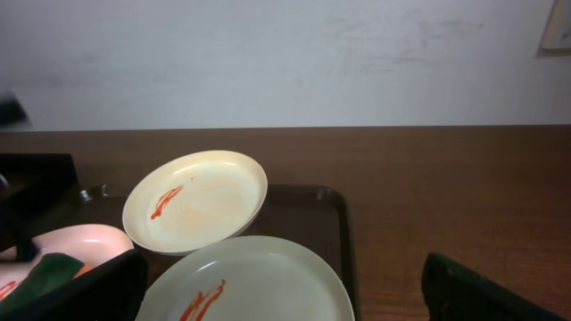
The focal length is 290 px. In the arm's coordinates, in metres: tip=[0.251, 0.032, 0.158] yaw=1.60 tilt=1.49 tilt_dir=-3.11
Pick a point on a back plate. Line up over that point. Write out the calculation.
Back plate: pixel (197, 201)
Going straight down, the gripper lands: below the image
Gap right in the image ~ -0.132 m
Gap up in the image ~ 0.253 m
Image right, in the arm's axes = (cos(yaw), sin(yaw)) = (cos(1.60), sin(1.60)) = (-0.029, 1.000)
Image up, in the arm's axes = (-sin(yaw), cos(yaw)) = (-1.000, -0.029)
Move = gap right * image right + gap up * image up = -0.132 * (-0.029, 1.000) + 0.253 * (-1.000, -0.029) = (-0.249, -0.139) m
Target = tip + move = (0.251, 0.032) + (-0.249, -0.139) = (0.002, -0.107) m
Length of the move = sqrt((-0.249)**2 + (-0.139)**2) = 0.285 m
Lined up to begin with (within 0.02 m)? 0.285 >= 0.02, so no
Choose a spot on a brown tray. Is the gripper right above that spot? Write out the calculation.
Brown tray: pixel (308, 220)
Going straight down, the gripper lands: below the image
Gap right in the image ~ 0.017 m
Gap up in the image ~ 0.217 m
Image right, in the arm's axes = (cos(yaw), sin(yaw)) = (cos(1.60), sin(1.60)) = (-0.029, 1.000)
Image up, in the arm's axes = (-sin(yaw), cos(yaw)) = (-1.000, -0.029)
Move = gap right * image right + gap up * image up = 0.017 * (-0.029, 1.000) + 0.217 * (-1.000, -0.029) = (-0.217, 0.011) m
Target = tip + move = (0.251, 0.032) + (-0.217, 0.011) = (0.034, 0.043) m
Length of the move = sqrt((-0.217)**2 + 0.011**2) = 0.217 m
Lined up (within 0.02 m)? 0.217 >= 0.02, so no
